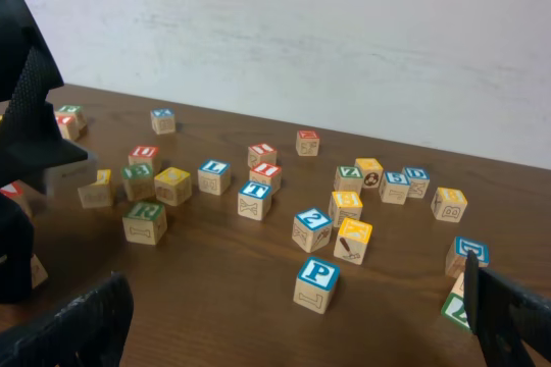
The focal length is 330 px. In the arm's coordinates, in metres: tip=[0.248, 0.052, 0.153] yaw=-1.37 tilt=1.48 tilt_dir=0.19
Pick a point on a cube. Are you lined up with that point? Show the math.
Cube: pixel (317, 275)
Spot straight below the gripper: below the image
Offset right in the image ≈ 0.029 m
Offset up in the image ≈ 0.136 m
Image right, in the arm's axes = (cos(yaw), sin(yaw)) = (cos(-1.37), sin(-1.37)) = (0.199, -0.980)
Image up, in the arm's axes = (-sin(yaw), cos(yaw)) = (0.980, 0.199)
Move = offset right × image right + offset up × image up = 0.029 × (0.199, -0.980) + 0.136 × (0.980, 0.199) = (0.139, -0.001) m
Goal = tip + move = (0.248, 0.052) + (0.139, -0.001) = (0.387, 0.051) m
Distance to move = √(0.139² + (-0.001)²) = 0.139 m
Lined up (within 0.02 m)? 0.139 ≥ 0.02, so no
